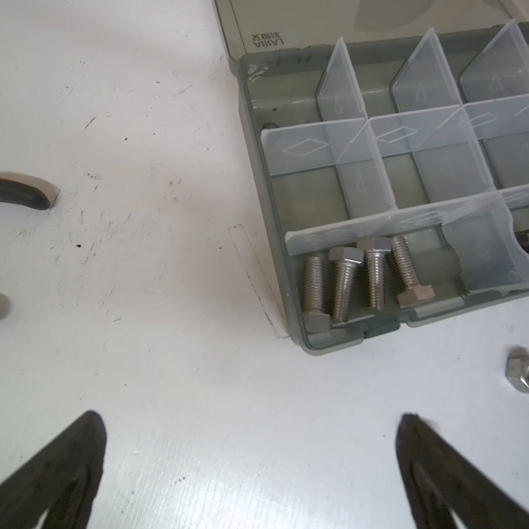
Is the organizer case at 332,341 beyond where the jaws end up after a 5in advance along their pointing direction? Nope
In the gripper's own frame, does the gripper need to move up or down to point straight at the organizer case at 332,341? Down
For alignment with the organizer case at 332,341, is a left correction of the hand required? Nope
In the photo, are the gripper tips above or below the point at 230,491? Above
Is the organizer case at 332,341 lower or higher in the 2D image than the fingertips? Higher
